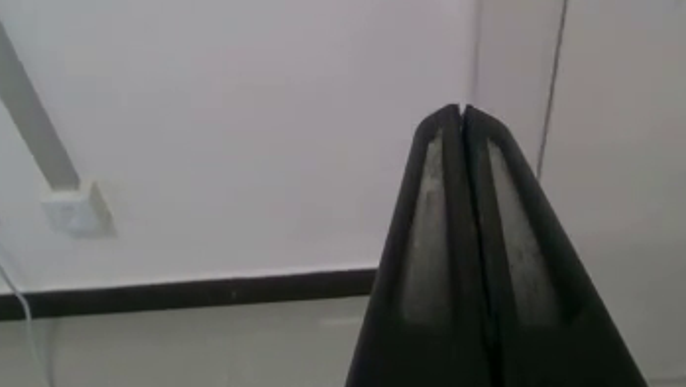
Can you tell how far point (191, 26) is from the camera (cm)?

Depth: 80.9 cm.

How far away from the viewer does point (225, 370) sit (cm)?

Maybe 113.7 cm.

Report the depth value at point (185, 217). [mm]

Roughly 1057 mm.

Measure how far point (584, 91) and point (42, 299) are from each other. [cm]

Best guess: 103.5 cm.

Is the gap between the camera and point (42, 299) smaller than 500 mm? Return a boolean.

false

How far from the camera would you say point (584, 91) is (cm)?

I'd say 50.1 cm.

